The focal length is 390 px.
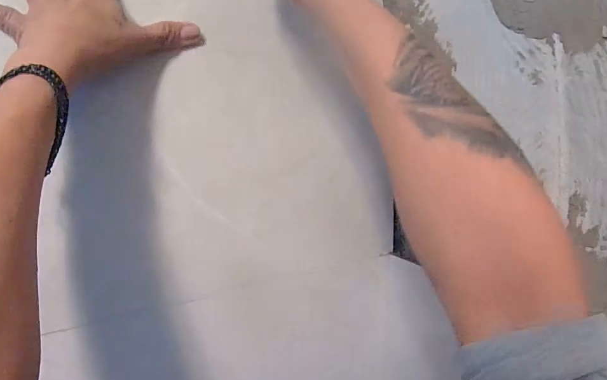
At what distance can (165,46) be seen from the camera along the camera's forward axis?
0.301 meters

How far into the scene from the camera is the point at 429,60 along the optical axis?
21.5 centimetres

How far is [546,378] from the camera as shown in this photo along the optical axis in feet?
0.441

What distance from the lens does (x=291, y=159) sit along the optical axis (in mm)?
395

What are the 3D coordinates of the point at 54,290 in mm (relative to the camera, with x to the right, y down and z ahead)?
(-203, 72, 263)

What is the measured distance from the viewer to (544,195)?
0.576 ft

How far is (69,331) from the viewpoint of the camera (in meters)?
0.273

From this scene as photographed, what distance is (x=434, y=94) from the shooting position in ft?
0.672

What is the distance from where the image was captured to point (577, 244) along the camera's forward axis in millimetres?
257

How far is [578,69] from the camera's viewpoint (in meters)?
0.244

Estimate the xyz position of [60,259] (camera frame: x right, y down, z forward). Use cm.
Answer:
(-19.6, 4.7, 26.8)

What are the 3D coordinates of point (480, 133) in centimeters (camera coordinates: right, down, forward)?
(9.3, -3.3, 19.2)
